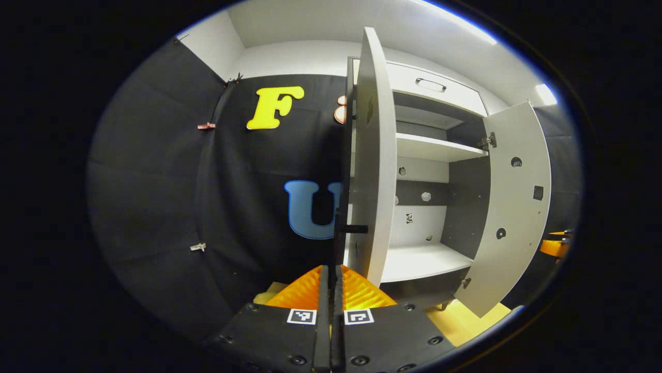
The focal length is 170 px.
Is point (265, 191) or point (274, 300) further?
point (265, 191)

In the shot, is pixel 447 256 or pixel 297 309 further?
pixel 447 256

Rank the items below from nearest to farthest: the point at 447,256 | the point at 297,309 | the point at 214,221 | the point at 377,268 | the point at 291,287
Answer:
the point at 297,309 < the point at 291,287 < the point at 377,268 < the point at 447,256 < the point at 214,221

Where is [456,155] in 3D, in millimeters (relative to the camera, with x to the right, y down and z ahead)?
(454, -138, 458)

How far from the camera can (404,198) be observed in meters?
0.65

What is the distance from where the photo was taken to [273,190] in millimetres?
709

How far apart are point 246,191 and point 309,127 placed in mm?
444

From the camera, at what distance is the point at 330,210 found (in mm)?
714

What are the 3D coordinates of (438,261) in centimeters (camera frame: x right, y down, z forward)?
(37.7, 28.9, 43.5)

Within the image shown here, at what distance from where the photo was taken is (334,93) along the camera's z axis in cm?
72.6

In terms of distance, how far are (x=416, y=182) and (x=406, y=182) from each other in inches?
2.03

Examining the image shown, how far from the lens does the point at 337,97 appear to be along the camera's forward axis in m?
0.72

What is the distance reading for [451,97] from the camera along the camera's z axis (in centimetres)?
34.8

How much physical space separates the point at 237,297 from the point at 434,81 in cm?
149.5

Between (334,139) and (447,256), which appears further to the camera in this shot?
(334,139)

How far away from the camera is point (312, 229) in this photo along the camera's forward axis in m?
0.71

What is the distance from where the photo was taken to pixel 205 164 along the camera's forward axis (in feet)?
2.10

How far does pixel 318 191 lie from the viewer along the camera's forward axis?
2.334 feet

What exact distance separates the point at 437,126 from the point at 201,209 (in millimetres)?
1208

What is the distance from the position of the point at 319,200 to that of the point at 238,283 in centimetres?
71.5

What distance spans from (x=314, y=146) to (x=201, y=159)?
58.3cm

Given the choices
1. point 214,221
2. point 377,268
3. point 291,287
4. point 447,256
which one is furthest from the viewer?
point 214,221

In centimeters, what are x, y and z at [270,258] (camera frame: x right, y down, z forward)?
(-28.6, 38.0, 69.3)
